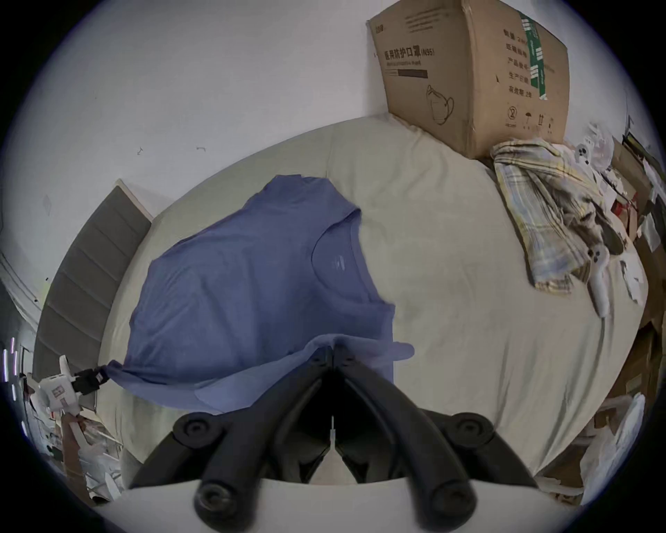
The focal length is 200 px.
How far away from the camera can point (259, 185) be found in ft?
1.75

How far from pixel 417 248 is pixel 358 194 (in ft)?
0.57

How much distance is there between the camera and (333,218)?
1.148ft

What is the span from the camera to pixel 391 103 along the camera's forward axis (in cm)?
67.3

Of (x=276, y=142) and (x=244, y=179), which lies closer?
(x=244, y=179)

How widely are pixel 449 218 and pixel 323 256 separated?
221 millimetres

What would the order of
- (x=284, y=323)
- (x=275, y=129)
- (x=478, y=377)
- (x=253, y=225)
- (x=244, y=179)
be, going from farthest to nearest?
(x=275, y=129)
(x=244, y=179)
(x=253, y=225)
(x=284, y=323)
(x=478, y=377)

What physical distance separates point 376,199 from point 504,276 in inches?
10.17

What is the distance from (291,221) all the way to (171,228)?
2.047 feet

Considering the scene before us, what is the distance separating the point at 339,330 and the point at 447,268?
169 mm

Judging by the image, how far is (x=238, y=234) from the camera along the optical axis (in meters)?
0.41

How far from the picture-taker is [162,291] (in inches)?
15.41

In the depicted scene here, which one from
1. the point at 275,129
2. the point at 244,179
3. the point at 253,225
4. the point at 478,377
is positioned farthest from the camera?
the point at 275,129

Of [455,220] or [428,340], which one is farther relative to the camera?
[455,220]

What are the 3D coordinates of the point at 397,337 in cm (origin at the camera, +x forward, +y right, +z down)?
(21.2, 7.5, 8.2)

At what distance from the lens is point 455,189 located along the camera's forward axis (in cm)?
32.2

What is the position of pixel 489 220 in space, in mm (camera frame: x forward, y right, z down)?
(263, 268, -79)

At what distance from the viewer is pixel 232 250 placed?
381mm

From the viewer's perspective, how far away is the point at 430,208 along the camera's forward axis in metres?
0.31

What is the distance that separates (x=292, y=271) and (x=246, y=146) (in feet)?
2.77

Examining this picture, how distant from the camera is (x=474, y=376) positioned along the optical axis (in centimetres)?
15.8

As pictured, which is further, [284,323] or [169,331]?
[169,331]

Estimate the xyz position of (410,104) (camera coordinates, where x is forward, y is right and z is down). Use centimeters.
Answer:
(53.7, 29.0, -60.8)
